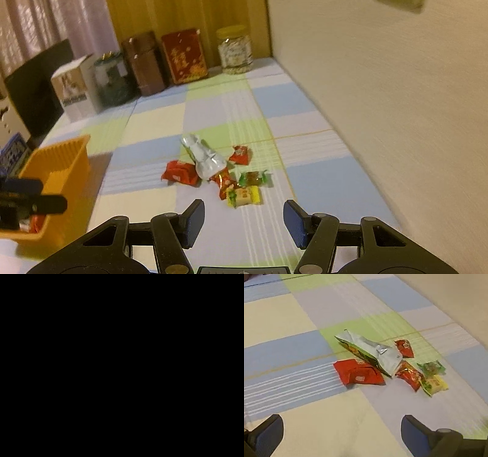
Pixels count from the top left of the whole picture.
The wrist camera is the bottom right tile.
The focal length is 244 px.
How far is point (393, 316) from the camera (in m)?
0.495
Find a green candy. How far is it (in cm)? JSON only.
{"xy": [431, 369], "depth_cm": 37.2}
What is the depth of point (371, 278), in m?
0.608
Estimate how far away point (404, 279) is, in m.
0.618
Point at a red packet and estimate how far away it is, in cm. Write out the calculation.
Location: (359, 373)
Edge pixels: (336, 372), (379, 371)
Span in the image = sqrt((379 - 336)**2 + (372 - 371)**2) = 43 px
True span ~ 6.3 cm
Distance = focal length * true span / span in the image = 244 * 6.3 / 43 = 35.7 cm
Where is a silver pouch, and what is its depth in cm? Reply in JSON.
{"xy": [370, 352], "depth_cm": 37.7}
